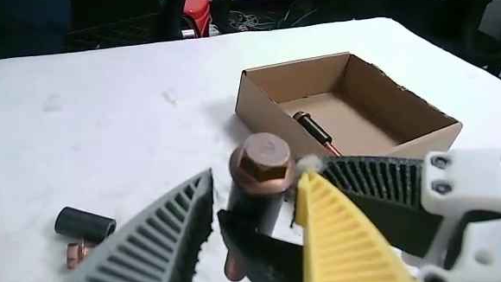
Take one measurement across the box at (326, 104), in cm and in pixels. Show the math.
Physical size ≈ 18.1 cm
Opposite edges: (237, 104), (431, 105)
Size in pixels = √((431 - 237)² + (105 - 104)²) = 194 px
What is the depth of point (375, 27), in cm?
58.3
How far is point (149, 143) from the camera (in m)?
0.306
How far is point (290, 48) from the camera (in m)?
0.477
